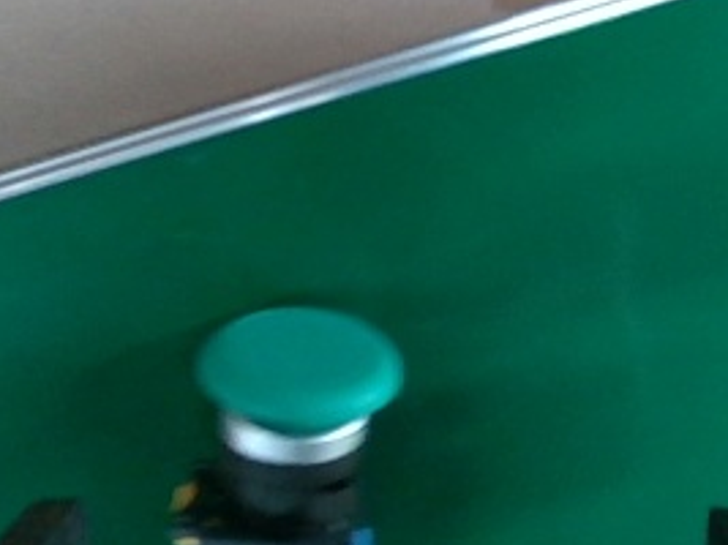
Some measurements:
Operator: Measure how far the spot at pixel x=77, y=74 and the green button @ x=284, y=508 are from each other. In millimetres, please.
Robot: 126mm
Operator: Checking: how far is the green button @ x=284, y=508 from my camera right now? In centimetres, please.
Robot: 21.9cm
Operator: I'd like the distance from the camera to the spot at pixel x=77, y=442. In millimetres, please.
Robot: 234mm
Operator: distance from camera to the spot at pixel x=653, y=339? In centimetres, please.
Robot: 23.0cm
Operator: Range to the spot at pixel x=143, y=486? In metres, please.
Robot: 0.238m
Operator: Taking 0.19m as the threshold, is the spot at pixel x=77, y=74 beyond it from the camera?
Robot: Yes
